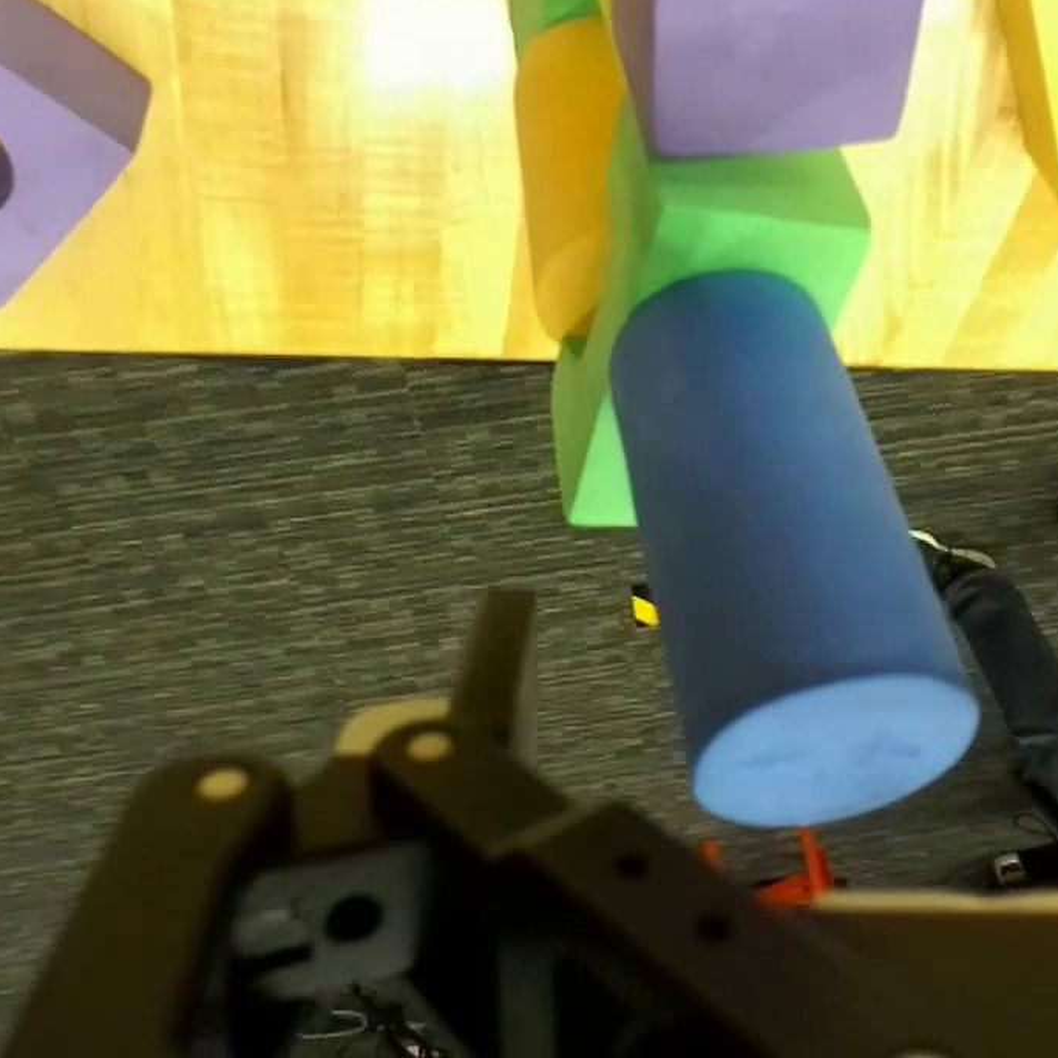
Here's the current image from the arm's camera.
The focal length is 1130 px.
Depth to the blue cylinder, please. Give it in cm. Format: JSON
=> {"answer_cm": 13.9}
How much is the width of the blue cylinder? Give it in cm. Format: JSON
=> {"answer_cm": 3.7}
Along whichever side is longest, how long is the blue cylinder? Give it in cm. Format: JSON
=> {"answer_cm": 8.5}
